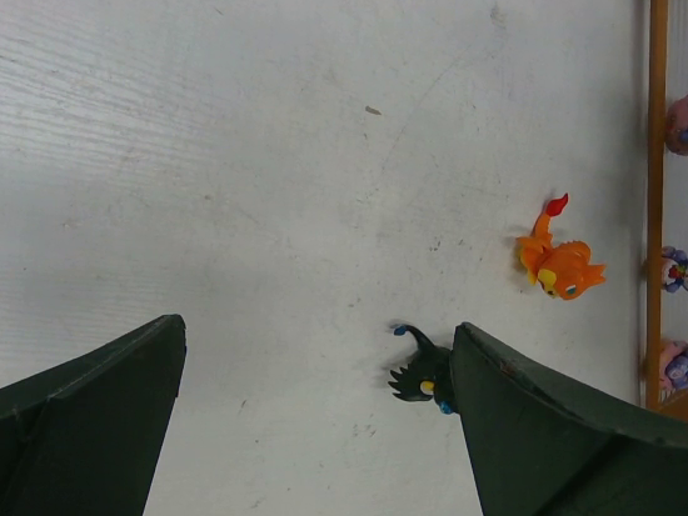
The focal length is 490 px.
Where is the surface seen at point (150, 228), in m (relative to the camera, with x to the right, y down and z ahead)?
(-0.106, -0.016, 0.267)

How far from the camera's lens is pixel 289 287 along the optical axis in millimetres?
318

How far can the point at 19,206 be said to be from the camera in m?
0.234

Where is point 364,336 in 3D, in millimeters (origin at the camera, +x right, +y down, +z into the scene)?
(15, 57, 356)

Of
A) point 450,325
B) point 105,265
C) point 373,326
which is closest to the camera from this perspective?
point 105,265

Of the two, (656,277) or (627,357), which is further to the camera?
(627,357)

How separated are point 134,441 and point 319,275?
0.221 meters

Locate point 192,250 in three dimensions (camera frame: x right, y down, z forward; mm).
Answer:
(-87, -4, 281)

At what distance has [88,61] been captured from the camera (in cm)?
23.9

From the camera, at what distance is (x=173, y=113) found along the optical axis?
10.35 inches

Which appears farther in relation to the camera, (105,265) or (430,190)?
(430,190)

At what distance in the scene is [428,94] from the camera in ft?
1.139

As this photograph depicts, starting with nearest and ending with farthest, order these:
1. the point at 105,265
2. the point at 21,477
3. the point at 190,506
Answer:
the point at 21,477
the point at 105,265
the point at 190,506

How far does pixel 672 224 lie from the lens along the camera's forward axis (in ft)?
1.764

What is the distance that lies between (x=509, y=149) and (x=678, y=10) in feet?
0.787

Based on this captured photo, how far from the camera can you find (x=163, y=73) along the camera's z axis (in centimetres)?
25.7

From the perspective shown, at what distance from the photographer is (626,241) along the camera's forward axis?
0.505 meters

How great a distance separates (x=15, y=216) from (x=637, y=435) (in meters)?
0.264

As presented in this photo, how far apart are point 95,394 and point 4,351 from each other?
0.192 metres

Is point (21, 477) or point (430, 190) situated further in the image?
point (430, 190)

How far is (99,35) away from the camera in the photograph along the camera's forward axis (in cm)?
23.9

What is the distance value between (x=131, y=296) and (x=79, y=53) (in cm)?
12.5

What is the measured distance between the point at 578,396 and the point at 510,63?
35.2 centimetres
